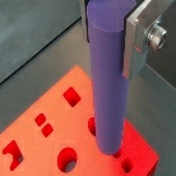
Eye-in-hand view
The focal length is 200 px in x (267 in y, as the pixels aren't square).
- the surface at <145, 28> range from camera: 106 mm
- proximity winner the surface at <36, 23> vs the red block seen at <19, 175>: The red block seen at <19, 175>
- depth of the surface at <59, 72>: 522 mm
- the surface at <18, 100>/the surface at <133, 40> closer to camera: The surface at <133, 40>
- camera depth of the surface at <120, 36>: 119 mm
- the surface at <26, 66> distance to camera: 548 mm
